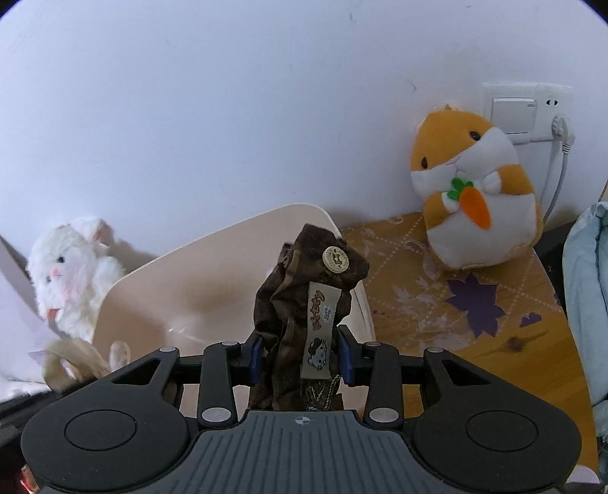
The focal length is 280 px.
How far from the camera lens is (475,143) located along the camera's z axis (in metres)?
0.193

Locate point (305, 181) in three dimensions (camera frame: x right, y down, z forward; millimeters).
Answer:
(-3, -93, 304)

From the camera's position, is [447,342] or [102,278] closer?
[447,342]

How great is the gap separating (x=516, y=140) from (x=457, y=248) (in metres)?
0.177

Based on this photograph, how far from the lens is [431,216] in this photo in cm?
25.0

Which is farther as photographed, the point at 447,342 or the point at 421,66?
the point at 447,342

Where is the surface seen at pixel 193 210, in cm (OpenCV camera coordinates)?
(-13.8, -6.8, 32.0)

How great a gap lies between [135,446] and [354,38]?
0.278 meters

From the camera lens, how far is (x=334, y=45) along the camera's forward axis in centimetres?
18.5

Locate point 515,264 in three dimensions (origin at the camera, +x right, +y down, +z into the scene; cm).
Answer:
(24.2, -0.2, 26.6)

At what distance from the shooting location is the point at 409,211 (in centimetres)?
34.9

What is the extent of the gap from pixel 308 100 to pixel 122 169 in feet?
0.705

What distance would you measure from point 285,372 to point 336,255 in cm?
5.5

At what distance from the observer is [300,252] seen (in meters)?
0.121

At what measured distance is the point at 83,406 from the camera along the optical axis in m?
0.047

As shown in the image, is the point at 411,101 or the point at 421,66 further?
the point at 411,101

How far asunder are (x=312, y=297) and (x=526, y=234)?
22.0cm

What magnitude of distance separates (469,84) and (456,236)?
0.160 m

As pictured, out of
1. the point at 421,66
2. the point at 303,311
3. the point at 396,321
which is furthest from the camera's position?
the point at 396,321

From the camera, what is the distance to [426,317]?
0.272 m

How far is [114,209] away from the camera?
0.297 m

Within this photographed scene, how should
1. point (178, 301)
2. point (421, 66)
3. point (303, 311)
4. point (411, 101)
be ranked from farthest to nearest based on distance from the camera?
point (178, 301), point (411, 101), point (421, 66), point (303, 311)

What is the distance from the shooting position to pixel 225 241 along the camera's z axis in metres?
0.274
